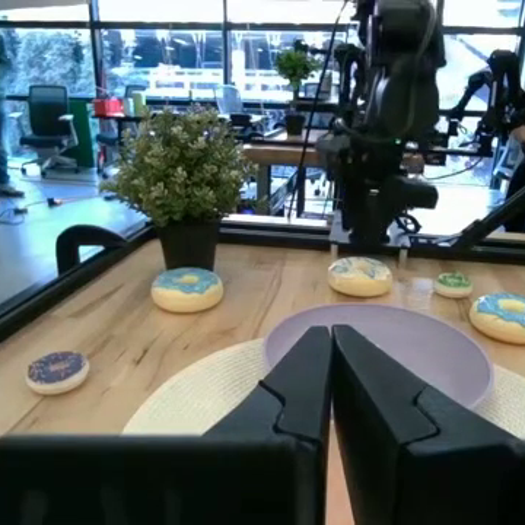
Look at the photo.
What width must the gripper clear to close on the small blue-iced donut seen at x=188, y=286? 7.9 centimeters
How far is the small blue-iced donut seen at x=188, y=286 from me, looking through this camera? 53.8 centimeters
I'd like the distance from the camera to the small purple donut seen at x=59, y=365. 39.8 centimeters
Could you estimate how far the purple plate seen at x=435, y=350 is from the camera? 45.6 centimeters
